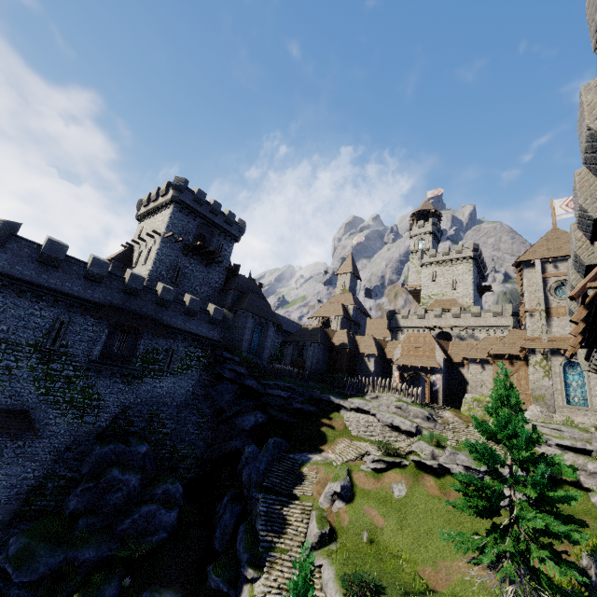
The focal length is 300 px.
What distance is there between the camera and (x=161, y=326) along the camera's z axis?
1097 inches

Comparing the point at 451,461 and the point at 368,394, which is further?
the point at 368,394

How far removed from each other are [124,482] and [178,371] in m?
10.1

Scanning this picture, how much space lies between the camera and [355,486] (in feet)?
76.8

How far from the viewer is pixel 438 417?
105 ft

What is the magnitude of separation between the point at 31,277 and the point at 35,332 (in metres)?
3.97

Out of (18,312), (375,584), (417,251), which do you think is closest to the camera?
(375,584)

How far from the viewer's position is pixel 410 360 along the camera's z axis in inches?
1561

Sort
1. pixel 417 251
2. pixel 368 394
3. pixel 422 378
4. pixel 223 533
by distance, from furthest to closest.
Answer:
pixel 417 251
pixel 422 378
pixel 368 394
pixel 223 533

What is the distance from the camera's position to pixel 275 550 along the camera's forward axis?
1919 cm

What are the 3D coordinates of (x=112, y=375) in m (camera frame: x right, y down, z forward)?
(-15.59, 6.45, 25.00)

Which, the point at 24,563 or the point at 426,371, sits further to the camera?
the point at 426,371

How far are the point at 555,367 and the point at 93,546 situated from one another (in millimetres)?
37677

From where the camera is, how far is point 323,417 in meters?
34.2

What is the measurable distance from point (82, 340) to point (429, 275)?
60.9 metres

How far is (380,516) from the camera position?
67.2 feet

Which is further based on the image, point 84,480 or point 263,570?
point 84,480

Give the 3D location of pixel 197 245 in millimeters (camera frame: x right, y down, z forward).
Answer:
(-12323, -6417, 36344)

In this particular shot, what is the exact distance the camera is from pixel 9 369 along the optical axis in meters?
20.4

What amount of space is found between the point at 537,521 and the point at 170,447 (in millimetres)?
27415

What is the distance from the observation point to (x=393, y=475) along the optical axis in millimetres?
23188

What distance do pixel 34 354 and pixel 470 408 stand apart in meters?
41.0

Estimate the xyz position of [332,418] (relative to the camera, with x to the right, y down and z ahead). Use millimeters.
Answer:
(3875, 13641, 33969)
